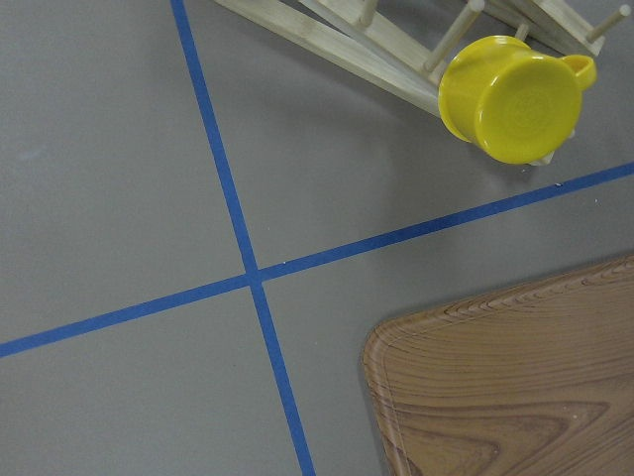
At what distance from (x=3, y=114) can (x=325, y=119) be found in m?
0.25

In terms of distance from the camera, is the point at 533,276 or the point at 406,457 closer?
the point at 406,457

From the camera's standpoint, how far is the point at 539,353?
1.188 feet

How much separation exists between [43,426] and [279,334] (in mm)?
193

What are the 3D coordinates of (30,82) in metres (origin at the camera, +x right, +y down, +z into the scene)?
(-0.226, -0.124, 0.361)

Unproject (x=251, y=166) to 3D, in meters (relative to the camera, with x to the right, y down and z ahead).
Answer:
(-0.053, -0.059, 0.369)

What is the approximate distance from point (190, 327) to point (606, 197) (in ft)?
1.18

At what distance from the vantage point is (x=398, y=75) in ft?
1.19

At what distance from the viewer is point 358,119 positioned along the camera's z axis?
0.38m

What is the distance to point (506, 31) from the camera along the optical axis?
1.279ft

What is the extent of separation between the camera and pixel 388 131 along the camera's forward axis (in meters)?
0.38

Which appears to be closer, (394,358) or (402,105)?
(394,358)

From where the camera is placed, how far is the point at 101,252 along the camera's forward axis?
35.9cm

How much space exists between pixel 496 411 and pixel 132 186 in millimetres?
335

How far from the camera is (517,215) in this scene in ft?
1.25

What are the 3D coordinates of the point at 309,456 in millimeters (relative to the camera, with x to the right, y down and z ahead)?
(-6, 170, 362)

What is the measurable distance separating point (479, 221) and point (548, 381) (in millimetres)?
136

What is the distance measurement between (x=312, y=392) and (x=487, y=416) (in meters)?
0.14

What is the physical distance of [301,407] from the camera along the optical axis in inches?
14.30

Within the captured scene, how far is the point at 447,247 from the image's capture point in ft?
1.24
